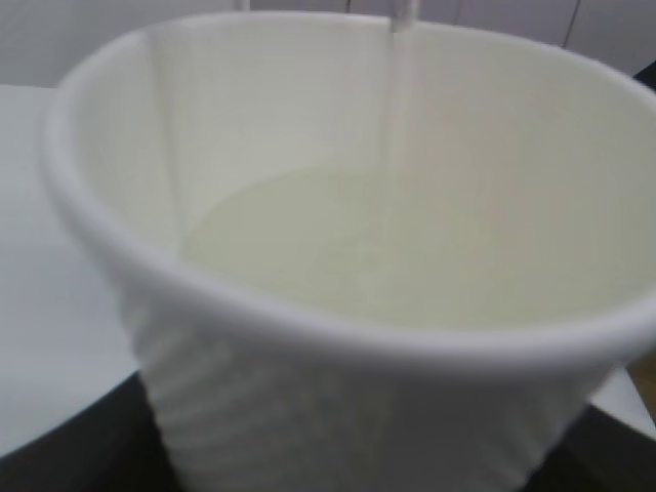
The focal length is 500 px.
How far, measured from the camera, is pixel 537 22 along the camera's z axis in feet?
3.128

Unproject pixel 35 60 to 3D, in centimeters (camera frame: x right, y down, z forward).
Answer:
(-35.7, -20.5, 62.1)

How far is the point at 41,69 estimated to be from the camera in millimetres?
624

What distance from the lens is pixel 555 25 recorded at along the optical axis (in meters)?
0.964

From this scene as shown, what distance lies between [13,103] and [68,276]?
0.954ft

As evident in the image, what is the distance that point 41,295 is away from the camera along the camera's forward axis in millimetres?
296

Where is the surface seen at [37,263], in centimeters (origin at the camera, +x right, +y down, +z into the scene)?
(-18.1, 2.2, 31.8)

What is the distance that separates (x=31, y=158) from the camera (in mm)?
421

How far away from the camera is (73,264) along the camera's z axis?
1.049ft

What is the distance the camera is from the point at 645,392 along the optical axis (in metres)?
0.269

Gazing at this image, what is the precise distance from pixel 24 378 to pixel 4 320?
0.047 m

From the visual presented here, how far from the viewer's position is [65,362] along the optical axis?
260 millimetres

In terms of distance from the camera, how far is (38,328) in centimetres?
27.6

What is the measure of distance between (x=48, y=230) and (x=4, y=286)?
0.057 metres

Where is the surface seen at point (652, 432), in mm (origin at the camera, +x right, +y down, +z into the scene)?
(162, 101, 254)

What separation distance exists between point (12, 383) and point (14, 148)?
0.261 meters
